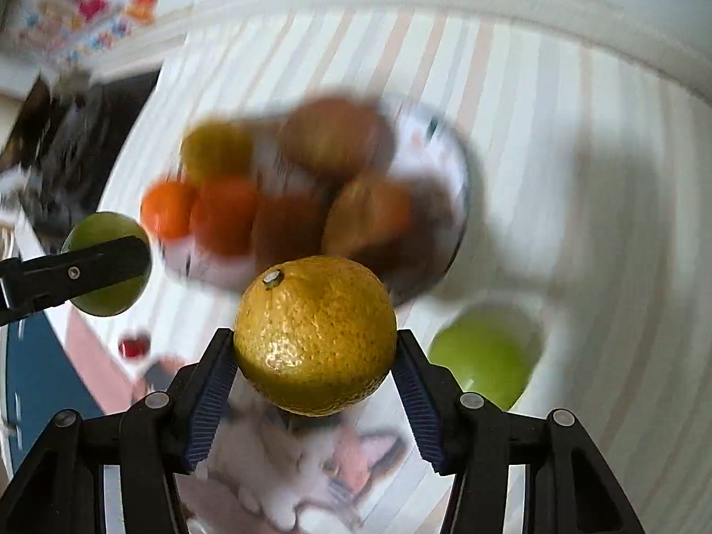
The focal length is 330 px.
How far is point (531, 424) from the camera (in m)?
0.060
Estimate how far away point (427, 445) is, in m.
0.070
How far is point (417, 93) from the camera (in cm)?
23.1
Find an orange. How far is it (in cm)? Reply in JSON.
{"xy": [164, 209], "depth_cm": 24.9}
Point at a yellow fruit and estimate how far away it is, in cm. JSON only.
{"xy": [316, 320], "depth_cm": 8.3}
